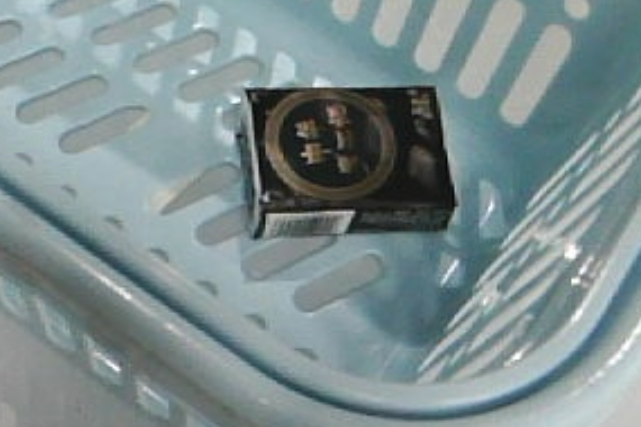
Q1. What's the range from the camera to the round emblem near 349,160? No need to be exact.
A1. 40cm

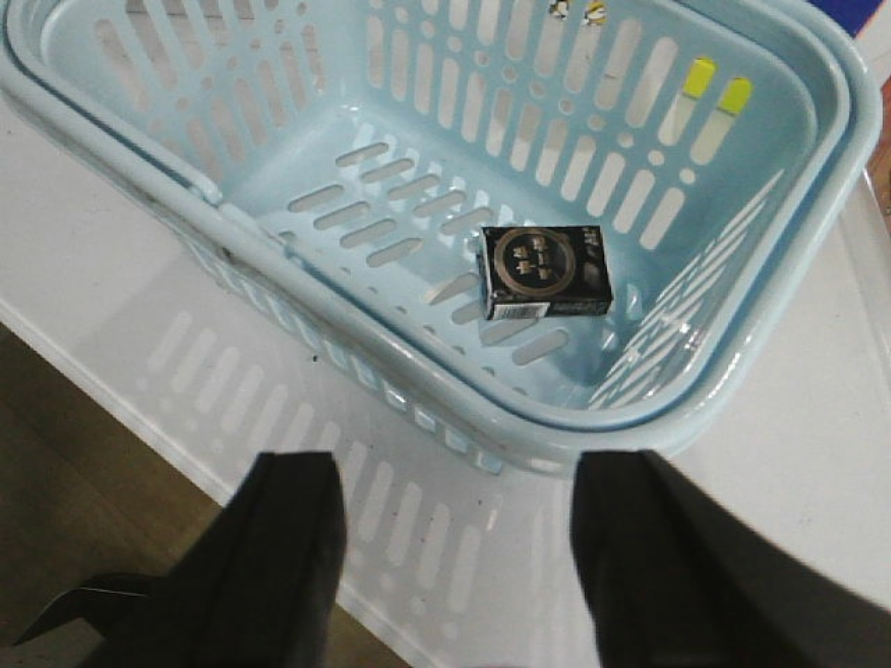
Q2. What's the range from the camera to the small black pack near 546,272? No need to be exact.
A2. 40cm

